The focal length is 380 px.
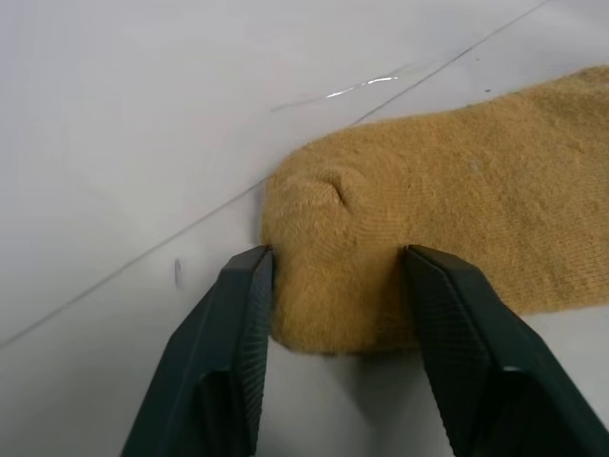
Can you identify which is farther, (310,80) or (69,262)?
(310,80)

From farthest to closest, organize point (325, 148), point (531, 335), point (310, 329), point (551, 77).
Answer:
1. point (551, 77)
2. point (325, 148)
3. point (310, 329)
4. point (531, 335)

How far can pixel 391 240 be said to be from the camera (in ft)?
0.321

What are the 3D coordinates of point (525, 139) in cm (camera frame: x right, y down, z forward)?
(6.9, -2.9, 11.6)

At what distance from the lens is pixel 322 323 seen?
0.091 metres

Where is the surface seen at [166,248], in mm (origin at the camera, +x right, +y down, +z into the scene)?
(-39, 5, 104)

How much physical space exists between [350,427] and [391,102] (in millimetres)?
108

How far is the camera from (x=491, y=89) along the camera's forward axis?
5.44 inches

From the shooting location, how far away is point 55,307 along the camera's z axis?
96 millimetres

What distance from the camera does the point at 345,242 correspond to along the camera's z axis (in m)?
0.094

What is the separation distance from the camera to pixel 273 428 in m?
0.079

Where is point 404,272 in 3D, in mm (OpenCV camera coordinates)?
(26, 11, 97)

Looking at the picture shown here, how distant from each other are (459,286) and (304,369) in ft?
0.124

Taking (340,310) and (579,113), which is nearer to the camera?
(340,310)

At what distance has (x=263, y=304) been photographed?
0.087 meters

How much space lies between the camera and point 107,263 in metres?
0.103

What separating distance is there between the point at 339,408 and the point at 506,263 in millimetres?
58

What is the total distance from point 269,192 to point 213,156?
29 millimetres

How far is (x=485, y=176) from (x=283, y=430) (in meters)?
0.087

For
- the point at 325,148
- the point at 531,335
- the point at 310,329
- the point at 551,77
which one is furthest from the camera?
the point at 551,77

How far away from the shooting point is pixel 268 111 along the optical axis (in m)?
0.137

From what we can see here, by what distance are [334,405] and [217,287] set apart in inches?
1.43

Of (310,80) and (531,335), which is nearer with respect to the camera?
(531,335)
